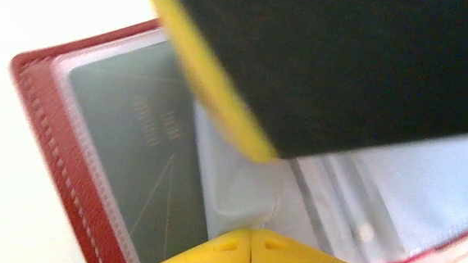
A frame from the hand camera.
Seen from the wrist camera, the grey card-like sheet at (140,151) is offset from the fingertips by 1.3 inches to the left.
Measured along the approach axis, the fingertips are short of the grey card-like sheet at (140,151) by 0.6 inches.
